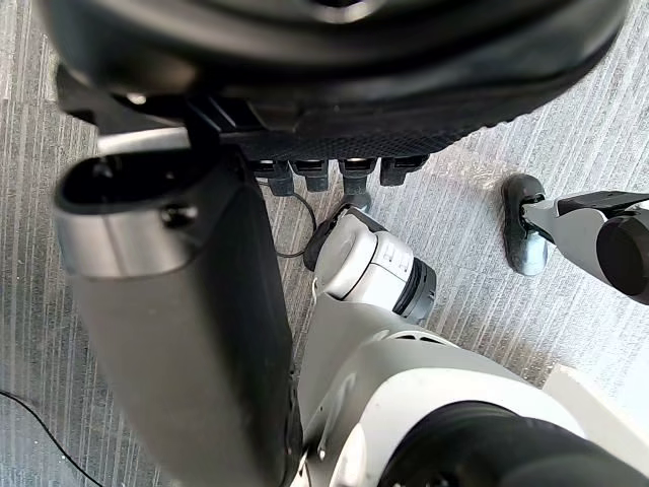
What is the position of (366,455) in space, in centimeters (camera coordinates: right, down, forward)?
(1.3, 7.1, 10.4)

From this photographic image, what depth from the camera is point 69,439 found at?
74.5 centimetres

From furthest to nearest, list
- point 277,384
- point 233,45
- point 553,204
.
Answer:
point 553,204 → point 277,384 → point 233,45

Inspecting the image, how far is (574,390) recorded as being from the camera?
0.578 meters

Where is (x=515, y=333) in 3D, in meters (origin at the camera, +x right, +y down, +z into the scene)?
(0.394, 0.184, 0.647)

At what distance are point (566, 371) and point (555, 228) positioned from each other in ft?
1.292

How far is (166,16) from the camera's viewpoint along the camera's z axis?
39 millimetres

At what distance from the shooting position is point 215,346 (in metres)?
0.051

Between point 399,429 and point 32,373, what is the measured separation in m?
0.976

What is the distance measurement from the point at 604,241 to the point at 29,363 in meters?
1.106

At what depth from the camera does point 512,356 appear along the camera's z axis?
2.158 feet

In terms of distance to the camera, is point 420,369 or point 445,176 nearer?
point 420,369

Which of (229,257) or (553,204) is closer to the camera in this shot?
(229,257)

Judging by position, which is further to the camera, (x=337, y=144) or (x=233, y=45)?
(x=337, y=144)

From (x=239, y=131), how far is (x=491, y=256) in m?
0.644

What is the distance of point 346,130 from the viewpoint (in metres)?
0.060

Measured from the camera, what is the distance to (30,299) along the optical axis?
0.669 meters

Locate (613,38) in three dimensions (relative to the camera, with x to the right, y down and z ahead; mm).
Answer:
(47, -35, 49)

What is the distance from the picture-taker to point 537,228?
1.650 feet

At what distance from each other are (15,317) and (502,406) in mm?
968

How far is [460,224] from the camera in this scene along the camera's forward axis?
1.968 feet

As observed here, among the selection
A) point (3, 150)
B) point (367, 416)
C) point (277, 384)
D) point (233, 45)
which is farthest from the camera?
point (3, 150)

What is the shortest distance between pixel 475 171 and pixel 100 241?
2.081 ft
